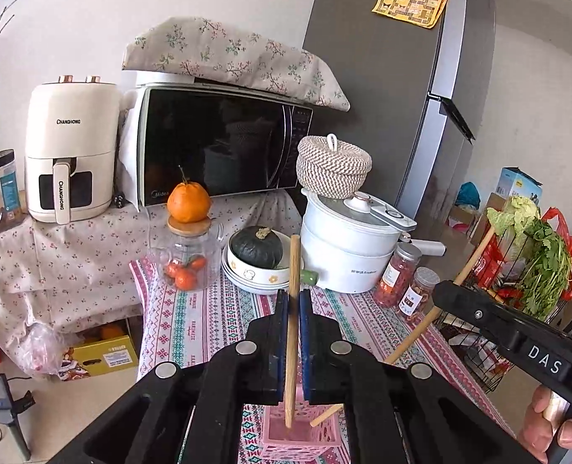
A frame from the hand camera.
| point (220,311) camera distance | 44cm. |
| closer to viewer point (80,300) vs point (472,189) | Point (80,300). |
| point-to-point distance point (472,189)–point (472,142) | 143cm. |
